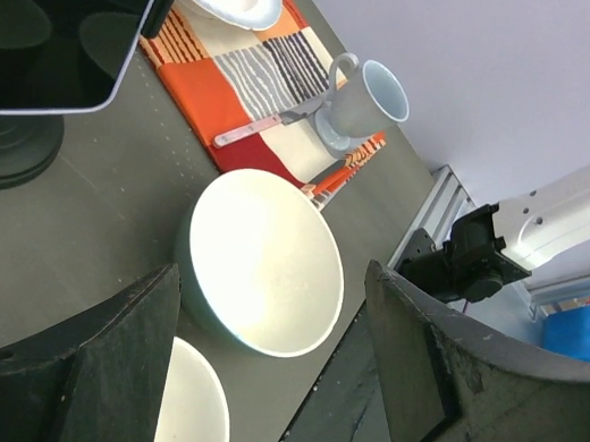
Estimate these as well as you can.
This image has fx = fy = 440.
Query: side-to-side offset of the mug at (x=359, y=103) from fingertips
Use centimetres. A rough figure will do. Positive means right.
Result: 10
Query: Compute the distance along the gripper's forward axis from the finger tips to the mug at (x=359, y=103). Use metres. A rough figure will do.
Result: 0.37
